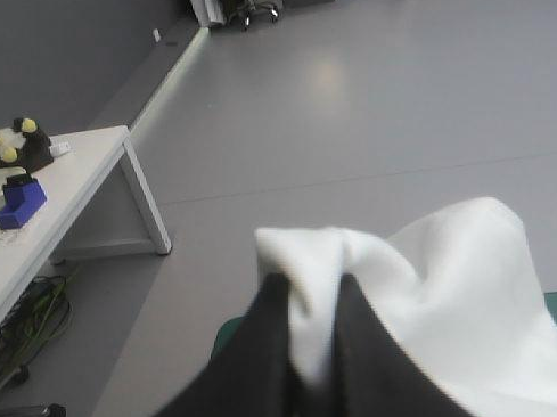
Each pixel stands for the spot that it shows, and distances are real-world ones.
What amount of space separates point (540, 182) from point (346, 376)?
2.355 m

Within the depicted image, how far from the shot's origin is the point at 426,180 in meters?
2.448

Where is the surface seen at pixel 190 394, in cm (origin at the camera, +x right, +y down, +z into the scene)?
(-1.1, 2.4, 7.5)

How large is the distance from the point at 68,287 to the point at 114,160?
2.292 ft

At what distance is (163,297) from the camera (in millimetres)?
2377

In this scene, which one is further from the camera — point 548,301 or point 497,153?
point 497,153

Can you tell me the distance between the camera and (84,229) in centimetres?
264.6

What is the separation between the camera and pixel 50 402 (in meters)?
2.072

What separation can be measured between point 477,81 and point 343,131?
0.799 metres

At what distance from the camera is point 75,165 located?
2171 mm

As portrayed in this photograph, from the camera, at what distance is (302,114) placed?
3362 millimetres

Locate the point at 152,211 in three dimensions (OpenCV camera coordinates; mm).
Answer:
(-554, 10, 2522)

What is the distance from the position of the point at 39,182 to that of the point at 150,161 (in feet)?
4.381

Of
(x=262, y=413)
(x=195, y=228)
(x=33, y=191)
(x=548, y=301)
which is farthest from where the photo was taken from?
(x=195, y=228)

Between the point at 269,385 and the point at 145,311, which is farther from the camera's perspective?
the point at 145,311

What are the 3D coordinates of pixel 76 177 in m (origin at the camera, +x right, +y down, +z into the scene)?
(-0.726, -0.116, 2.085)

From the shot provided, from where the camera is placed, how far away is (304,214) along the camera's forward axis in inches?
100.25

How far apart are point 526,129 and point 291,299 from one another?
2.704 m

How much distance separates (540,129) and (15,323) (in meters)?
2.399

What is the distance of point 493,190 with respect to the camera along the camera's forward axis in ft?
7.342

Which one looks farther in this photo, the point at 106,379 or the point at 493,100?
the point at 493,100

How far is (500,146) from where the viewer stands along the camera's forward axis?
2470 mm

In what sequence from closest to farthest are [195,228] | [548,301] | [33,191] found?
[548,301] → [33,191] → [195,228]
